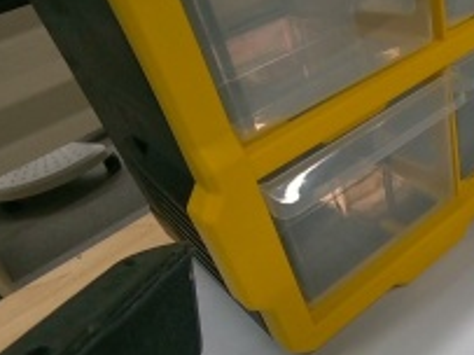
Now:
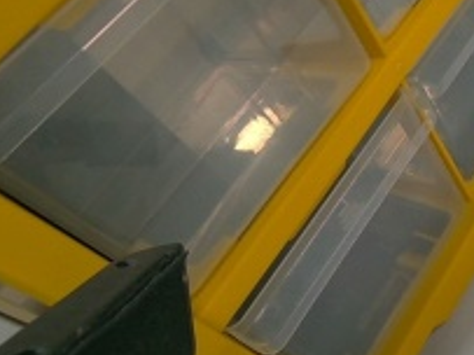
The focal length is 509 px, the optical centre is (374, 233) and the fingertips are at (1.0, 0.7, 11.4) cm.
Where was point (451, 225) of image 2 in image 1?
[436, 208]
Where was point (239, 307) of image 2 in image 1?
[271, 171]
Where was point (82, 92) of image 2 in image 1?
out of view
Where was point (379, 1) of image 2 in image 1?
out of view
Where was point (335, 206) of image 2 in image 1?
[372, 128]
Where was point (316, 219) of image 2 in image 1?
[354, 132]
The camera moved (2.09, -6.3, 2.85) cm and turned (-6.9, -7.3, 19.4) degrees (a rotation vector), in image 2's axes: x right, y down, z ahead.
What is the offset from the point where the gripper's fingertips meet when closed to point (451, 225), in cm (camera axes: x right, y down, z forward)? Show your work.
Same point in image 1: (436, 208)
Lens distortion: small
Without the rotation = (436, 208) rotated by (6.9, 7.3, -19.4) degrees = (481, 114)
Disparity in y = 114 − 225 = -111 px
Pixels from centre = 114 − 233 = -119 px
Depth = (focal length × move down − pixels from centre × move ahead) ÷ disparity = (509 × (-6.3) − (-119) × 2.85) ÷ (-111) = (-3206.7 − (-339.15)) ÷ (-111) = -2867.55 ÷ (-111) = 25.8 cm
Right of the camera = (x − centre x) × depth ÷ focal length = (451 − 374) × 25.8 ÷ 509 = 3.9 cm
Down from the camera = (y − centre y) × depth ÷ focal length = (225 − 233) × 25.8 ÷ 509 = -0.4 cm
Offset = (right, down, depth) − fingertips = (3.9, -0.4, 25.8) − (1.0, 0.7, 11.4) = (2.9, -1.1, 14.4) cm
Between the fingers? no
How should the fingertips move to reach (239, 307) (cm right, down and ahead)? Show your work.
Same point in image 1: (271, 171)
Lens distortion: small
Without the rotation = (271, 171) rotated by (6.9, 7.3, -19.4) degrees = (310, 138)
Disparity in y = 138 − 307 = -169 px
Pixels from centre = 138 − 233 = -95 px
Depth = (focal length × move down − pixels from centre × move ahead) ÷ disparity = (509 × (-6.3) − (-95) × 2.85) ÷ (-169) = (-3206.7 − (-270.75)) ÷ (-169) = -2935.95 ÷ (-169) = 17.4 cm
Right of the camera = (x − centre x) × depth ÷ focal length = (239 − 374) × 17.4 ÷ 509 = -4.6 cm
Down from the camera = (y − centre y) × depth ÷ focal length = (307 − 233) × 17.4 ÷ 509 = 2.5 cm
Offset = (right, down, depth) − fingertips = (-4.6, 2.5, 17.4) − (1.0, 0.7, 11.4) = (-5.6, 1.8, 6.0) cm
Between the fingers? no
